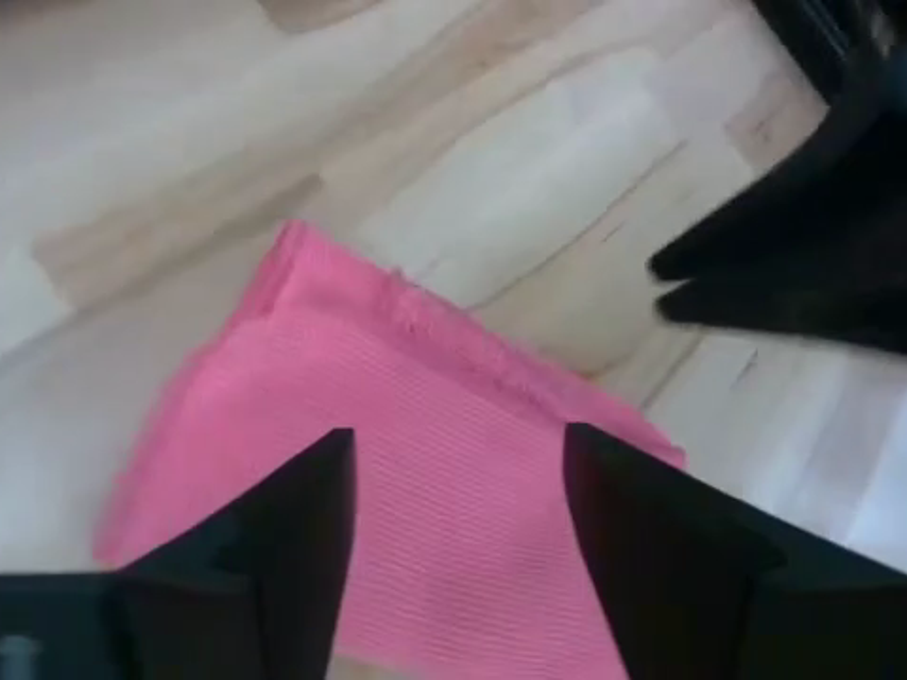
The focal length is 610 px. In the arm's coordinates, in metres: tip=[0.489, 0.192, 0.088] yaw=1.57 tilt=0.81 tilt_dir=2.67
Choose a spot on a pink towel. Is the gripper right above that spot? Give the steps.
Pink towel: pixel (346, 350)
Where the gripper would land: (314, 503)
Error right in the picture: about 0.006 m
Error up in the picture: about 0.047 m
Picture right, in the arm's axes = (cos(yaw), sin(yaw)) = (cos(1.57), sin(1.57)) = (0.001, 1.000)
Picture up, in the arm's axes = (-sin(yaw), cos(yaw)) = (-1.000, 0.001)
Move = error right * picture right + error up * picture up = 0.006 * (0.001, 1.000) + 0.047 * (-1.000, 0.001) = (-0.047, 0.006) m
New position = tip + move = (0.489, 0.192) + (-0.047, 0.006) = (0.442, 0.198) m
Length of the move = sqrt((-0.047)^2 + 0.006^2) = 0.047 m
Lined up (within 0.02 m)? 0.047 >= 0.02, so no
